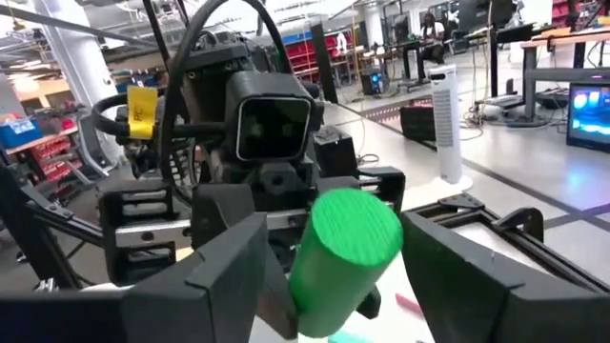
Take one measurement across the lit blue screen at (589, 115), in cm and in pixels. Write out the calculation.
Physical size ≈ 42.5 cm
Edges: (589, 86), (589, 139)
Size in the image = 139 − 86 = 53 px
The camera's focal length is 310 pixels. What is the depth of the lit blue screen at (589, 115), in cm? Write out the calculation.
Distance from the camera = focal length × physical size / size in the image = 310 × 42.5 / 53 = 248.6 cm
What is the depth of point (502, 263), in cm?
6.6
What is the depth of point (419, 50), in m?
4.685
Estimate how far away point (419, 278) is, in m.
0.091
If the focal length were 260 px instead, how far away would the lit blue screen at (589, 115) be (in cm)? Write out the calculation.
Distance from the camera = focal length × physical size / size in the image = 260 × 42.5 / 53 = 208.5 cm
